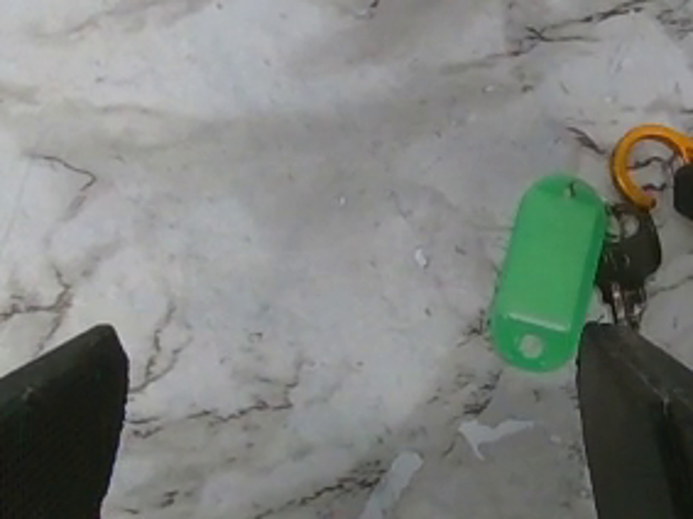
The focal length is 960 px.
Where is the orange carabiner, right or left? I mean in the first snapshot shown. right
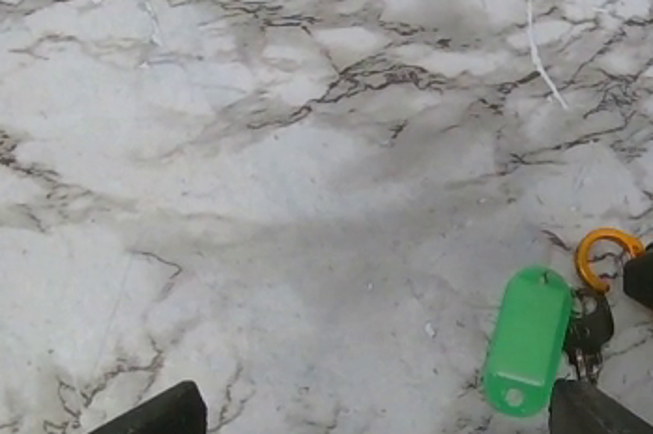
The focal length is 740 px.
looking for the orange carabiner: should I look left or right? right
